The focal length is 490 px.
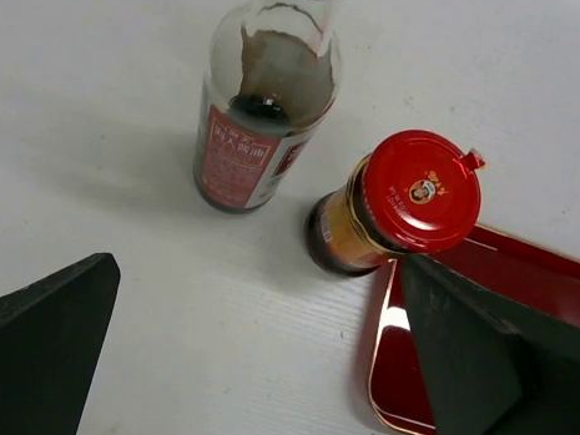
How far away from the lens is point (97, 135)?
14.08 inches

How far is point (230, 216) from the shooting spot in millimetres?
367

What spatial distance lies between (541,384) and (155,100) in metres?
0.352

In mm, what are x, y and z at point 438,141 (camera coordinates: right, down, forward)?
(80, -41, 264)

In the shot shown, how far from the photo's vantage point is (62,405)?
0.369ft

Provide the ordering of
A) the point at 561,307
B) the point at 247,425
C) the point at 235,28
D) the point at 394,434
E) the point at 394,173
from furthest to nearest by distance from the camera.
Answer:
the point at 561,307 → the point at 394,434 → the point at 247,425 → the point at 394,173 → the point at 235,28

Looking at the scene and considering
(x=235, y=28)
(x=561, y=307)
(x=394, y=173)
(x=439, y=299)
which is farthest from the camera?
(x=561, y=307)

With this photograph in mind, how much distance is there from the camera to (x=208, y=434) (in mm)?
328

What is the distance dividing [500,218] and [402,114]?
0.404 ft

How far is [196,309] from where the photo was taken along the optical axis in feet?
1.134

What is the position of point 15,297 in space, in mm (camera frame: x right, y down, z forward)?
(-60, 18, 104)

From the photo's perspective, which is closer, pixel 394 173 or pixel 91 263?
pixel 91 263

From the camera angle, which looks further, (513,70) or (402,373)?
(513,70)

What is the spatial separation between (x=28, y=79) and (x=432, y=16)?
1.168ft

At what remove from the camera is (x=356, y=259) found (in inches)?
12.38

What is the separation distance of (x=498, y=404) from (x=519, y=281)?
35.4 cm

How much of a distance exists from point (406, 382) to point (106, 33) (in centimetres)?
35.5

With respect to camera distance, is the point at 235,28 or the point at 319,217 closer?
the point at 235,28

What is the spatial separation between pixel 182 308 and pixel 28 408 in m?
0.249

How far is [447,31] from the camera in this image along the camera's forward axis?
0.456m

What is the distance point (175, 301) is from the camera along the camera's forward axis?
0.343m

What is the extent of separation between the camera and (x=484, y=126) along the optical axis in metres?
0.440

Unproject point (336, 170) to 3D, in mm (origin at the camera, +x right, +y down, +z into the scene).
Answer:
(37, -38, 396)
